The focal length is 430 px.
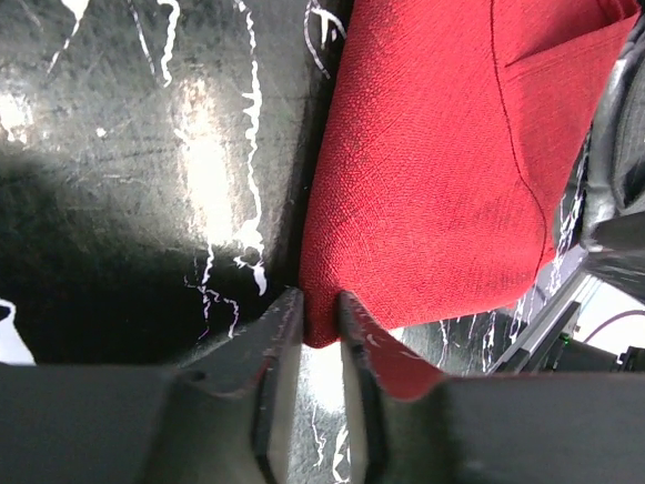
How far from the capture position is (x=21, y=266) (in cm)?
8.9

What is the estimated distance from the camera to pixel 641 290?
9.32 inches

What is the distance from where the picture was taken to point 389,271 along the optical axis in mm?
171

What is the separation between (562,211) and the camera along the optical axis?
1.321ft

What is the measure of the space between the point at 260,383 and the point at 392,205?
111 millimetres

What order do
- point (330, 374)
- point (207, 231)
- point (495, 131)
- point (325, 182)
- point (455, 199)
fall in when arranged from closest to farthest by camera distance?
point (207, 231)
point (325, 182)
point (330, 374)
point (455, 199)
point (495, 131)

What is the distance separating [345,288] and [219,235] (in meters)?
0.049

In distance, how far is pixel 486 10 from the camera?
0.199 m

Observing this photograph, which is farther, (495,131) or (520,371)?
(520,371)

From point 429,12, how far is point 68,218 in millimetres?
139

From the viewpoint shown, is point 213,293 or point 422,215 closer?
point 213,293

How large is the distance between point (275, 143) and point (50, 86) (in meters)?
0.060

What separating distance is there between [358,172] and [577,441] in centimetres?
12.0

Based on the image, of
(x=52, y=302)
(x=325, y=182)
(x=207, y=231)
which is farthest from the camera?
(x=325, y=182)

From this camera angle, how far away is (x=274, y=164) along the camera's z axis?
132mm

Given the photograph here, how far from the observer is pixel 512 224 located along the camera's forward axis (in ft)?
0.833

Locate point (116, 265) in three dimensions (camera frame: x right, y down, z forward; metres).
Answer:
(-0.049, 0.006, 0.103)

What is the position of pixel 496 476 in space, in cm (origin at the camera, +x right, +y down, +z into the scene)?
(1.4, 1.9, 3.4)

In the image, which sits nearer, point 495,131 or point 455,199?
point 455,199

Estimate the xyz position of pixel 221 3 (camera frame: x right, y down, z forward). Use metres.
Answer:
(-0.025, -0.059, 0.106)

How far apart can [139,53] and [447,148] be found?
140 millimetres

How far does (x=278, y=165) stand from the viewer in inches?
5.23

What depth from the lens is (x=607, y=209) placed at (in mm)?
432
